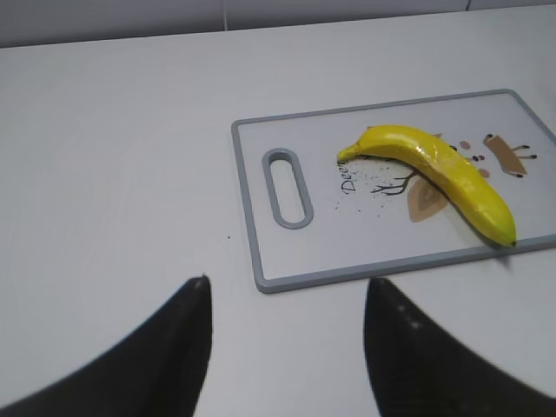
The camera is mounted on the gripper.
point 259,274 depth from viewpoint ... 0.374 m
point 466,195 distance from lens ... 0.391 m
which nearer point 330,69 or point 289,276 ... point 289,276
point 168,40 depth estimate ... 0.626 m
